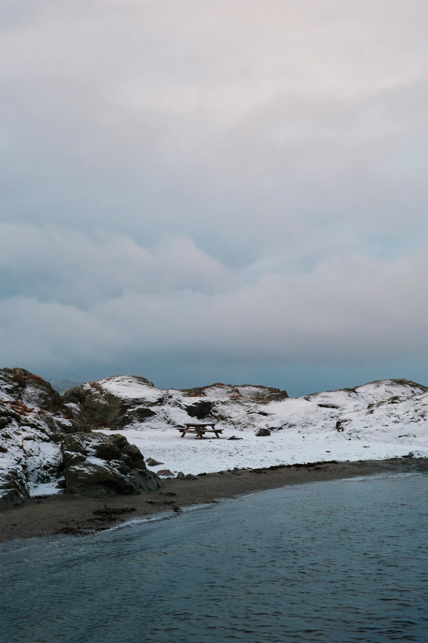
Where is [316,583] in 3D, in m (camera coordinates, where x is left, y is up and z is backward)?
(-1.91, -4.86, -8.45)

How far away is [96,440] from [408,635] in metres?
14.8

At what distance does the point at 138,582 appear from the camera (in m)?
8.70

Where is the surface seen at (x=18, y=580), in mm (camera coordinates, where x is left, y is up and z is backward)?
(3787, -4996, -8797)

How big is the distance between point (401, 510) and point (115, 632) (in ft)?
36.1

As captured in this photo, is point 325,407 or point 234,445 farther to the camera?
point 325,407

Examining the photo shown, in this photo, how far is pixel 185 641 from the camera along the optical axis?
21.1 ft

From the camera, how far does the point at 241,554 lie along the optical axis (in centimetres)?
1036

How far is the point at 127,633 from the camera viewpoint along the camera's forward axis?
21.8 feet

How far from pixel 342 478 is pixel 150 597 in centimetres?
1694

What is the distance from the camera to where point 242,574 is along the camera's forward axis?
903cm

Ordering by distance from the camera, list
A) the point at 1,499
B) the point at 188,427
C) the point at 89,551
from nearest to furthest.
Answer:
the point at 89,551 < the point at 1,499 < the point at 188,427

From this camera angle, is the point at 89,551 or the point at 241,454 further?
the point at 241,454

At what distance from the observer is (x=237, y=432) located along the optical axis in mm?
41406

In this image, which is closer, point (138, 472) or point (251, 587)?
point (251, 587)

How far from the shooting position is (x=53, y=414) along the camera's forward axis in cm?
2281

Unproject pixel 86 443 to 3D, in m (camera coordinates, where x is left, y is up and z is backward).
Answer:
(5.27, -5.02, -18.81)

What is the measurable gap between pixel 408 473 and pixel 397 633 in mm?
19714

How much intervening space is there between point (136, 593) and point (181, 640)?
1.98 m

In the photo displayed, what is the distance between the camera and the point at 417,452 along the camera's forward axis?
30453mm

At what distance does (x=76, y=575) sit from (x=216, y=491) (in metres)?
10.2

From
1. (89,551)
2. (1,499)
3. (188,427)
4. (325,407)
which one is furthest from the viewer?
(325,407)

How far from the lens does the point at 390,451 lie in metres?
31.0
